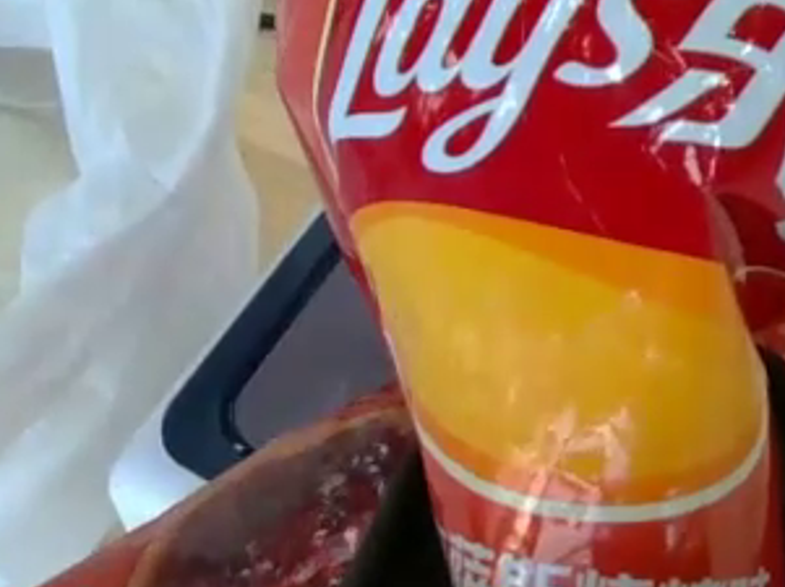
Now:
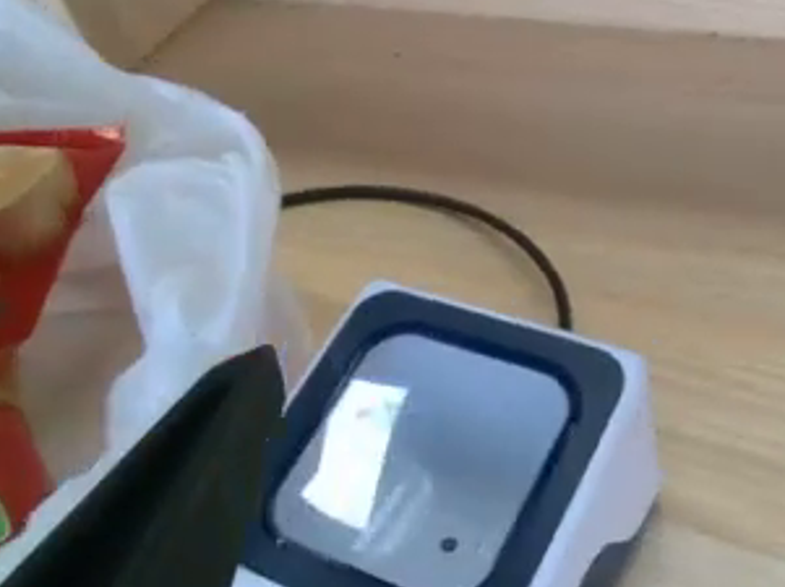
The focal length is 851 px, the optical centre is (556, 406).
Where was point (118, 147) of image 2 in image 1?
out of view
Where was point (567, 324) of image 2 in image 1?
hidden
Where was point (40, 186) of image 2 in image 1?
out of view
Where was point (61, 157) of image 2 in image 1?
out of view
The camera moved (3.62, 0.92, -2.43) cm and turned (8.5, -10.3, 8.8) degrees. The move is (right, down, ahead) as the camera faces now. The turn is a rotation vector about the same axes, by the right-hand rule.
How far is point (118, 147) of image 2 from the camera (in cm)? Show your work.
Match in image 1: out of view, so can't triangulate
Depth ~ 30.0 cm
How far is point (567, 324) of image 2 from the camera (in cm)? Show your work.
Match in image 1: hidden, so can't triangulate
Depth ~ 31.9 cm
